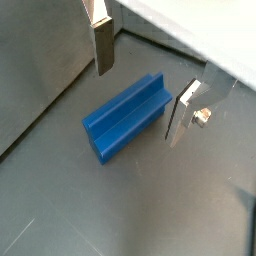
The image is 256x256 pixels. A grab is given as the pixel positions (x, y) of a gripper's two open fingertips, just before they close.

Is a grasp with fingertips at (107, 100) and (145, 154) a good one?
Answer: Yes

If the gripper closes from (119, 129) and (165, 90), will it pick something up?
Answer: No

